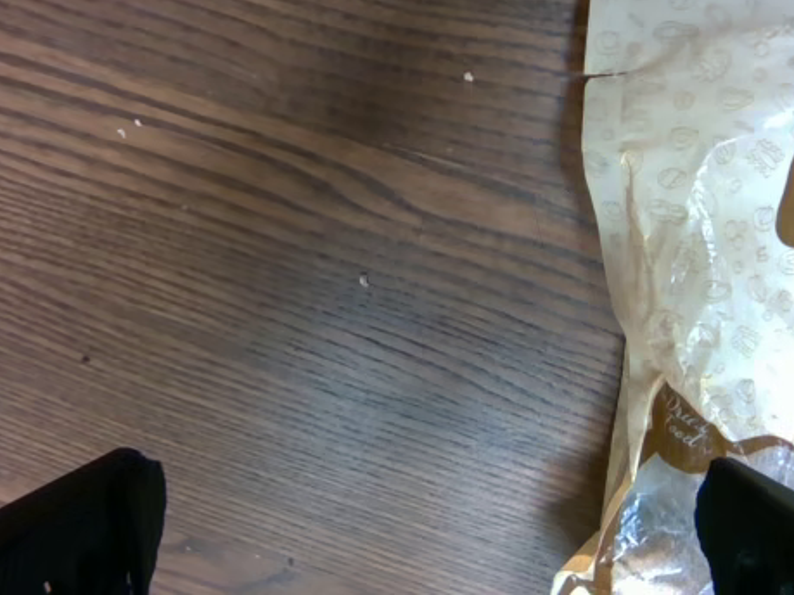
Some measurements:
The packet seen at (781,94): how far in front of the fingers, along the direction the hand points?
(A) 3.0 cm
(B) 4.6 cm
B
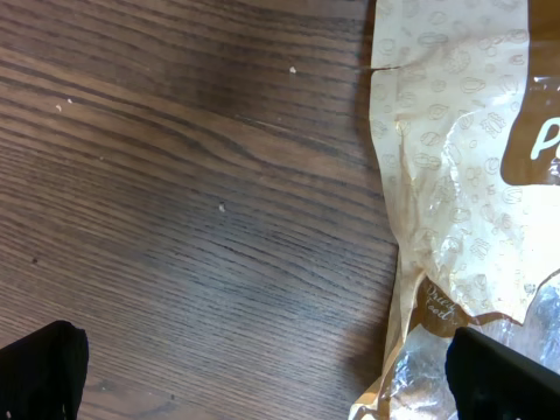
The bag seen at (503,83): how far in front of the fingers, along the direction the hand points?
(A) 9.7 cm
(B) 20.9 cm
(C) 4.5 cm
C
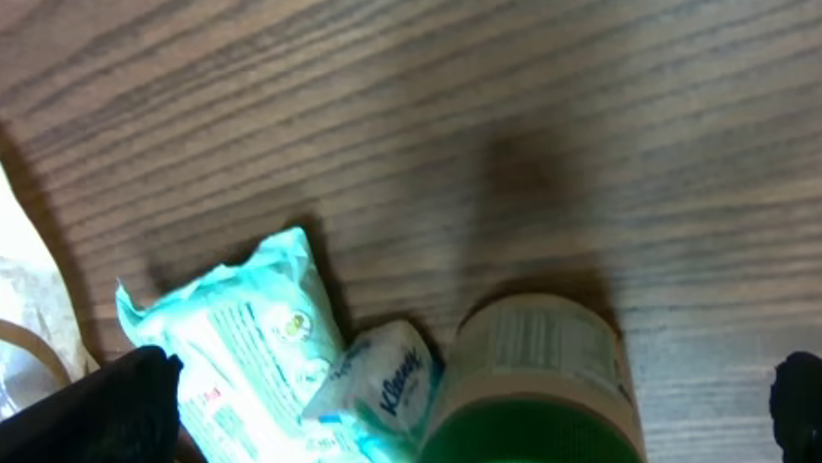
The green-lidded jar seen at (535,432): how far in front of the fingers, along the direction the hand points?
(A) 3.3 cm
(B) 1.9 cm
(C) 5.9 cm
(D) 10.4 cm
A
